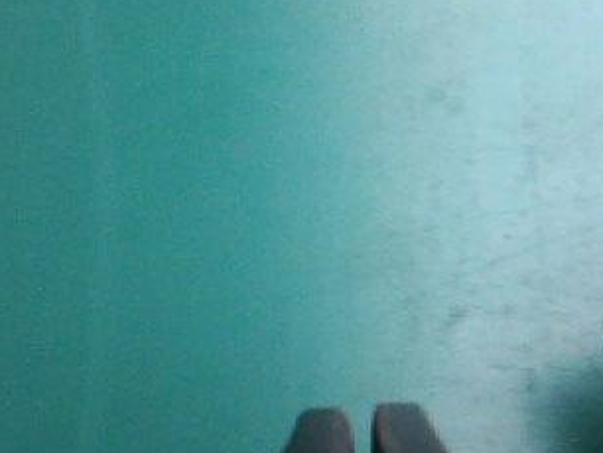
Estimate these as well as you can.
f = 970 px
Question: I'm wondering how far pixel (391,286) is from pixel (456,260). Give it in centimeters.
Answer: 2.4 cm

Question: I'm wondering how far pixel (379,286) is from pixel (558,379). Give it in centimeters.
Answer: 6.5 cm

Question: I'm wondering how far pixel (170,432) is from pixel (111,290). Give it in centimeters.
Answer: 5.1 cm

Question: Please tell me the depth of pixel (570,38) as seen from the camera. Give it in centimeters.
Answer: 33.7 cm

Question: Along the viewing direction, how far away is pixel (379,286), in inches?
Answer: 12.7 in

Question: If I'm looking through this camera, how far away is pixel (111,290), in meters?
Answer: 0.327 m

